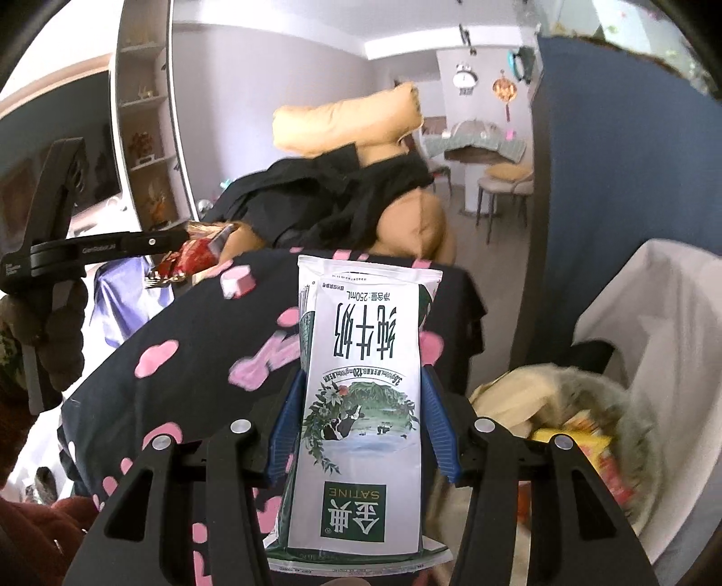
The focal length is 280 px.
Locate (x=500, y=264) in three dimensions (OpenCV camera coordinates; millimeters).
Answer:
(949, -265, 1729)

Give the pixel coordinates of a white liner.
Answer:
(632, 316)

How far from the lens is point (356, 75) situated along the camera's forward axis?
317.4 centimetres

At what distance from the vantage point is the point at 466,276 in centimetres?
48.7

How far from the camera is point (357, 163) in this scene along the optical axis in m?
0.910

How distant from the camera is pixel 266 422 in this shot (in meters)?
0.082

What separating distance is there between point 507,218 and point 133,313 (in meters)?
3.338

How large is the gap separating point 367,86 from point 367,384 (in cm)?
483.7

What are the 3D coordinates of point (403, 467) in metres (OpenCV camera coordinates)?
(0.015, 0.060, 0.088)

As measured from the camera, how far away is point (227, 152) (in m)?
1.982

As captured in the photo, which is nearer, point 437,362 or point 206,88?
point 437,362

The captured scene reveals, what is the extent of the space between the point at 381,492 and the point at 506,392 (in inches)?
7.77

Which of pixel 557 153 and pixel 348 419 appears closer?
pixel 348 419

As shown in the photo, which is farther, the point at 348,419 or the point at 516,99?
the point at 516,99

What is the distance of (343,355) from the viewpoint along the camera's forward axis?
0.121m

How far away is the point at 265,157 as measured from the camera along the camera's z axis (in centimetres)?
234.7

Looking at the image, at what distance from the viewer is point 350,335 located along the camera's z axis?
12.7 cm

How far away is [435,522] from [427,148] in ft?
8.853
